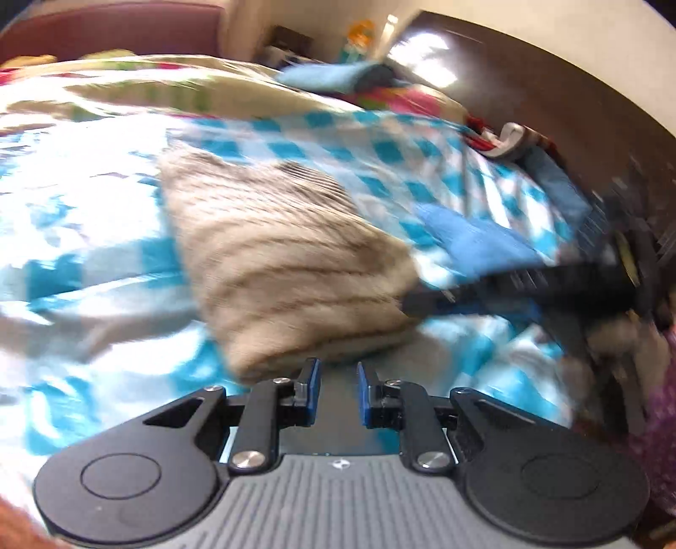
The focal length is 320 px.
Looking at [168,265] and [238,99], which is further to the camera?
[238,99]

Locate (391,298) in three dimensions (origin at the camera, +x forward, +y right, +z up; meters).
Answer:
(0.233, 0.038, -0.004)

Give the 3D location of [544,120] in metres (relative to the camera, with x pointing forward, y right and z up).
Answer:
(0.737, 0.655, 0.552)

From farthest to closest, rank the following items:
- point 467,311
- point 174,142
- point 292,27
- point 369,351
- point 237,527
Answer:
point 292,27 > point 174,142 > point 369,351 > point 467,311 > point 237,527

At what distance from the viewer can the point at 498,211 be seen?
563mm

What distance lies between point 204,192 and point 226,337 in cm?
13.4

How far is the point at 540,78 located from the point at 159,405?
1256 millimetres

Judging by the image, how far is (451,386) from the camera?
0.238 meters

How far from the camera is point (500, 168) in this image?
2.155 ft

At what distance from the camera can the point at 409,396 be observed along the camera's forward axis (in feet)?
0.303

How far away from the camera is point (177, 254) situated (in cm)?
22.6

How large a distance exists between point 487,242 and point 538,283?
262 mm

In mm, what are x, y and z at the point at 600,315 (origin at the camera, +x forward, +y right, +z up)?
(155, 172, -15)

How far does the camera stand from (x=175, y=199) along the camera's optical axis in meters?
0.230

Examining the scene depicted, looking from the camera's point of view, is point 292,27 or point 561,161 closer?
point 561,161

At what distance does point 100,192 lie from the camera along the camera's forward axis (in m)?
0.234

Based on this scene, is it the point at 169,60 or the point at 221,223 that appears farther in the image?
the point at 169,60

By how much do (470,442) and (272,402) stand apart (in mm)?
57

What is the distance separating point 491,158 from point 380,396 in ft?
2.543

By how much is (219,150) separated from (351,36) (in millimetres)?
1643

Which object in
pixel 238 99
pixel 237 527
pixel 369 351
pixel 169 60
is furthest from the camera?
pixel 169 60

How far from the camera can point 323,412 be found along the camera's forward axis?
0.592 ft

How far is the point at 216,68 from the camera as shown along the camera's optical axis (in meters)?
0.776
